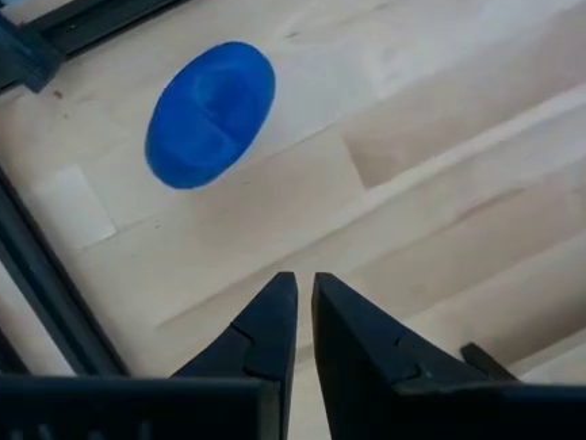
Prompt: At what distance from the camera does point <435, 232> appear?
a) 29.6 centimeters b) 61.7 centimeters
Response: a) 29.6 centimeters

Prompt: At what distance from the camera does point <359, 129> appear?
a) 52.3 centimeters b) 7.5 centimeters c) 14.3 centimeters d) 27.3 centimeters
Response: d) 27.3 centimeters

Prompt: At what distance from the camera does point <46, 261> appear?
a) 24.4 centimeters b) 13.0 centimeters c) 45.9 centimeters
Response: a) 24.4 centimeters

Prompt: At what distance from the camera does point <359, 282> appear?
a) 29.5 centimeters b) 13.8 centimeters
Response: a) 29.5 centimeters

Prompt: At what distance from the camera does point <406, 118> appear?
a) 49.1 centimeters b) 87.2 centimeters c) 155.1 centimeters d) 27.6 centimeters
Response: d) 27.6 centimeters

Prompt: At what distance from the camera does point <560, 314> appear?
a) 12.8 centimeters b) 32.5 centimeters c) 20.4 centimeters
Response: b) 32.5 centimeters

